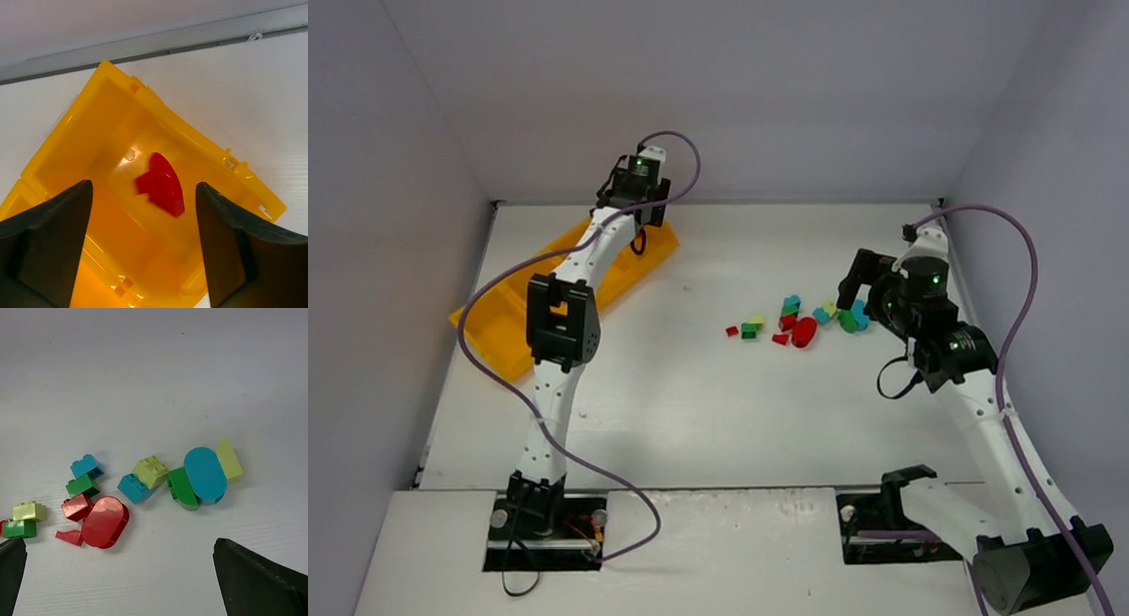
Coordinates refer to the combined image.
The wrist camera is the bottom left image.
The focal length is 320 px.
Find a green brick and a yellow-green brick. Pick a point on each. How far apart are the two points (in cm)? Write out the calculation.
Green brick: pixel (19, 527), depth ≈ 39.5 cm
Yellow-green brick: pixel (150, 471), depth ≈ 36.6 cm
Gap in the image plane ≈ 17.3 cm
Depth gap = 39.5 - 36.6 = 2.9 cm
Straight-line distance = √(gap in the image plane² + depth gap²) = √(17.3² + 2.9²) = 17.5 cm
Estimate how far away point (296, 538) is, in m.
0.35
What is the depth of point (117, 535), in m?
0.39
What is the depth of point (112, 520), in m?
0.37
